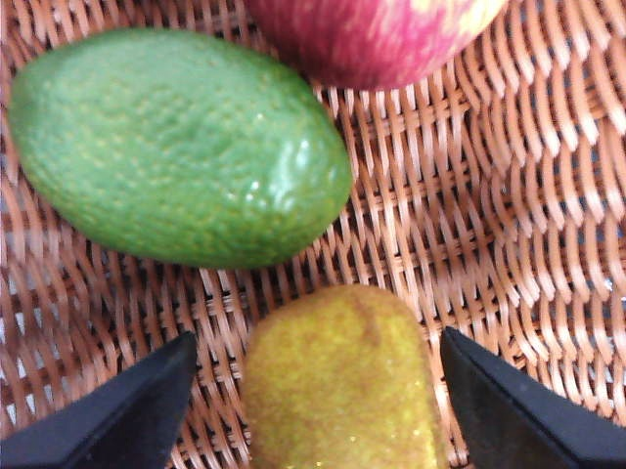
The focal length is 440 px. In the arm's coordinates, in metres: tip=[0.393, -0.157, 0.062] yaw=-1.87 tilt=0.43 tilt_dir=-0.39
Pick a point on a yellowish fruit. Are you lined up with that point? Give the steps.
Yellowish fruit: at (337, 381)
Spot straight below the gripper: (323, 341)
Error right in the picture: about 0.003 m
Error up in the picture: about -0.005 m
Picture right, in the arm's axes = (cos(yaw), sin(yaw)) = (cos(-1.87), sin(-1.87)) = (-0.295, -0.956)
Picture up, in the arm's axes = (-sin(yaw), cos(yaw)) = (0.956, -0.295)
Move = error right * picture right + error up * picture up = 0.003 * (-0.295, -0.956) + (-0.005) * (0.956, -0.295) = (-0.006, -0.001) m
New position = tip + move = (0.393, -0.157) + (-0.006, -0.001) = (0.387, -0.158) m
Length of the move = sqrt((-0.006)^2 + (-0.001)^2) = 0.006 m
Lined up (within 0.02 m)? 0.006 < 0.02, so yes
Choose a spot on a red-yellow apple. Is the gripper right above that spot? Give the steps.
Red-yellow apple: at (372, 34)
Spot straight below the gripper: (323, 341)
Error right in the picture: about 0.010 m
Error up in the picture: about 0.070 m
Picture right, in the arm's axes = (cos(yaw), sin(yaw)) = (cos(-1.87), sin(-1.87)) = (-0.295, -0.956)
Picture up, in the arm's axes = (-sin(yaw), cos(yaw)) = (0.956, -0.295)
Move = error right * picture right + error up * picture up = 0.010 * (-0.295, -0.956) + 0.070 * (0.956, -0.295) = (0.064, -0.030) m
New position = tip + move = (0.393, -0.157) + (0.064, -0.030) = (0.457, -0.187) m
Length of the move = sqrt(0.064^2 + (-0.030)^2) = 0.071 m
Lined up (within 0.02 m)? 0.071 >= 0.02, so no
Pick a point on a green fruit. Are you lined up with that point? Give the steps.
Green fruit: at (180, 147)
Spot straight below the gripper: (323, 341)
Error right in the picture: about -0.031 m
Error up in the picture: about 0.046 m
Picture right, in the arm's axes = (cos(yaw), sin(yaw)) = (cos(-1.87), sin(-1.87)) = (-0.295, -0.956)
Picture up, in the arm's axes = (-sin(yaw), cos(yaw)) = (0.956, -0.295)
Move = error right * picture right + error up * picture up = -0.031 * (-0.295, -0.956) + 0.046 * (0.956, -0.295) = (0.053, 0.016) m
New position = tip + move = (0.393, -0.157) + (0.053, 0.016) = (0.446, -0.141) m
Length of the move = sqrt(0.053^2 + 0.016^2) = 0.055 m
Lined up (within 0.02 m)? 0.055 >= 0.02, so no
